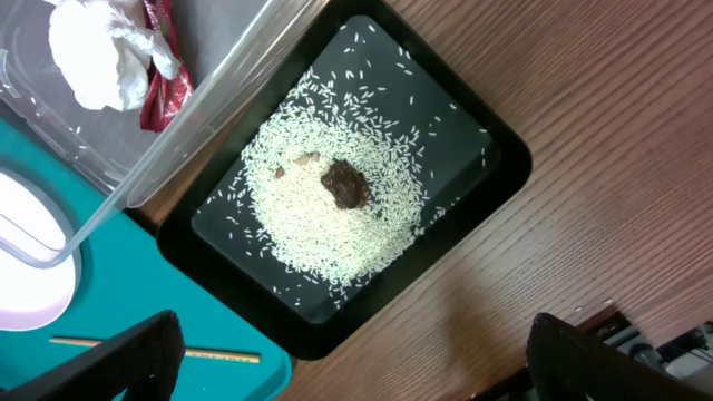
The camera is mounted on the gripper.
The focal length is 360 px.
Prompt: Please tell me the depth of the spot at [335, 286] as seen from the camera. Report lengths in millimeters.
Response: 353 mm from the camera.

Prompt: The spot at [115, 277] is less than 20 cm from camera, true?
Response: No.

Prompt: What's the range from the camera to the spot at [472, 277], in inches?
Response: 13.3 in from the camera.

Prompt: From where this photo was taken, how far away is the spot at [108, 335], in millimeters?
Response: Close to 401 mm.

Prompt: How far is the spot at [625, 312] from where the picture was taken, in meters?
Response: About 0.338 m from the camera.

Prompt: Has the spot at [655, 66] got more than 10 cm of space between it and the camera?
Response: Yes.

